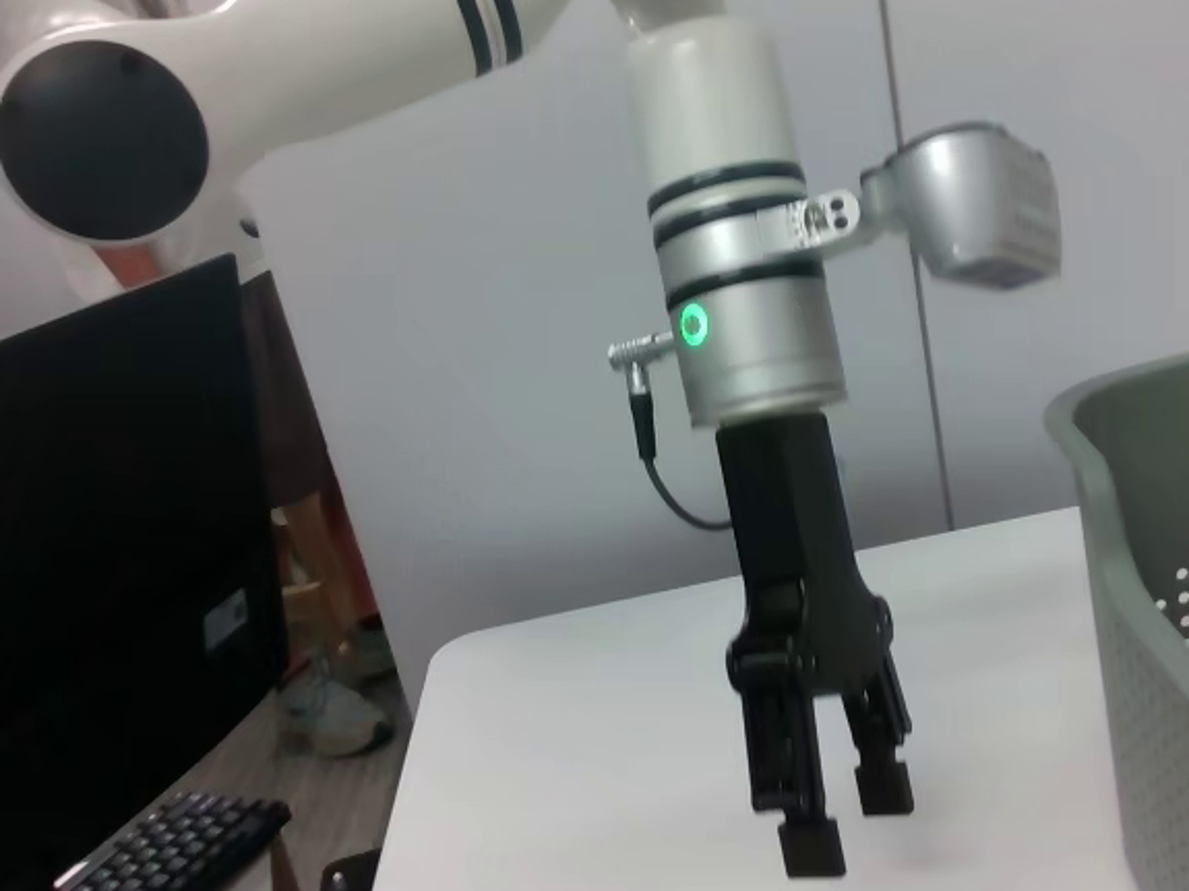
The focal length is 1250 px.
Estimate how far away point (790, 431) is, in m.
0.427
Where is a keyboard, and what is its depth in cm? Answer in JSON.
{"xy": [195, 842], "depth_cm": 94.6}
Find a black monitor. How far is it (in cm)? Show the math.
Location: (139, 584)
Opposite edges: (143, 288), (143, 807)
Apparent span = 807 − 288 = 519 px
Real span ≈ 36.5 cm
Distance from the camera = focal length × real span ÷ apparent span = 1250 × 36.5 ÷ 519 = 87.9 cm
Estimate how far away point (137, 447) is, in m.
0.829
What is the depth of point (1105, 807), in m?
0.519
